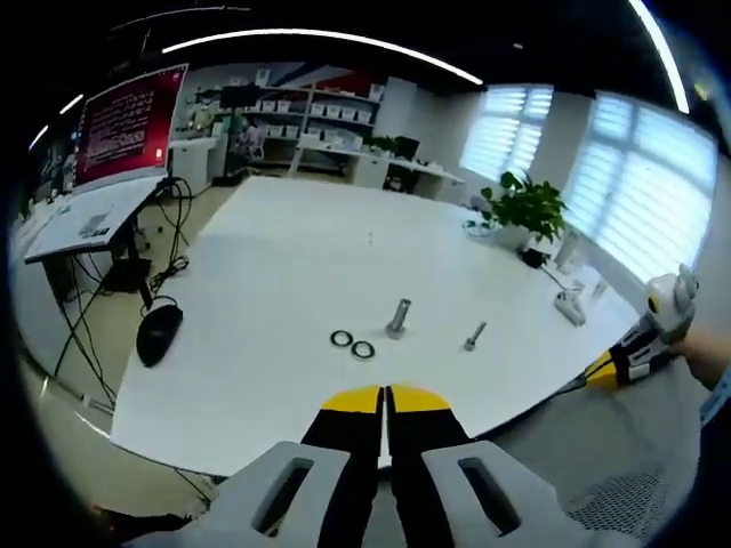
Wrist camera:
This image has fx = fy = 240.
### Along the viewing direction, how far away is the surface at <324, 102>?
About 3929mm.

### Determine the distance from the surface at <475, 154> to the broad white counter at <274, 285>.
About 4038mm.

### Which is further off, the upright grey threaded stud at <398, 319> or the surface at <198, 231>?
The surface at <198, 231>.

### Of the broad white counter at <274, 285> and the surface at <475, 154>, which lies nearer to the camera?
The broad white counter at <274, 285>.

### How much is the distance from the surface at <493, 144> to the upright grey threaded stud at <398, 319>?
About 3770mm.

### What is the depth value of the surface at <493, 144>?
About 2999mm.

